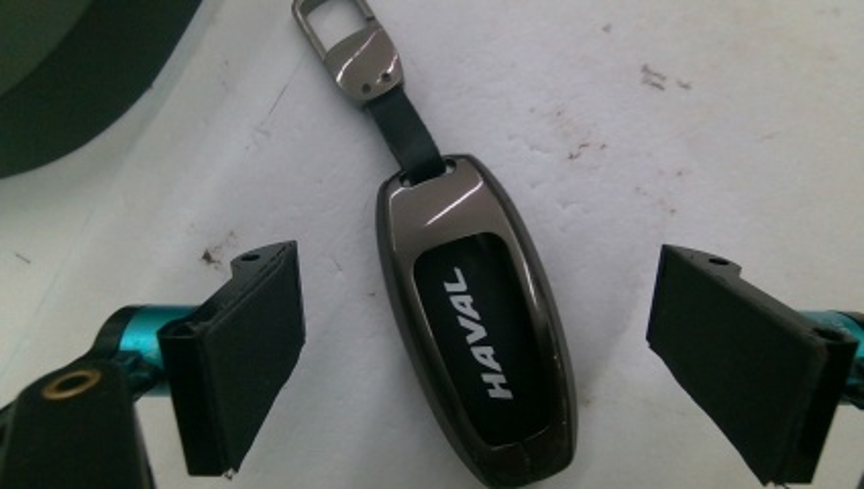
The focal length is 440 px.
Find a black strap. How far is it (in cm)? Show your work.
Pixel: (408, 139)
Endpoints: (390, 146), (424, 127)
Span in the image = √((424 - 390)² + (146 - 127)²) = 39 px
Actual span ≈ 1.1 cm
Distance = focal length · actual span / span in the image = 440 · 1.1 / 39 = 12.4 cm
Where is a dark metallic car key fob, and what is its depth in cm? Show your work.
Pixel: (471, 302)
Endpoints: (381, 252), (512, 208)
Span in the image = √((512 - 381)² + (252 - 208)²) = 138 px
Actual span ≈ 3.6 cm
Distance = focal length · actual span / span in the image = 440 · 3.6 / 138 = 11.5 cm
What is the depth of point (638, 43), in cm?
13.6
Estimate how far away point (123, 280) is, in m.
0.13
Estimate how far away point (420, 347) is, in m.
0.11
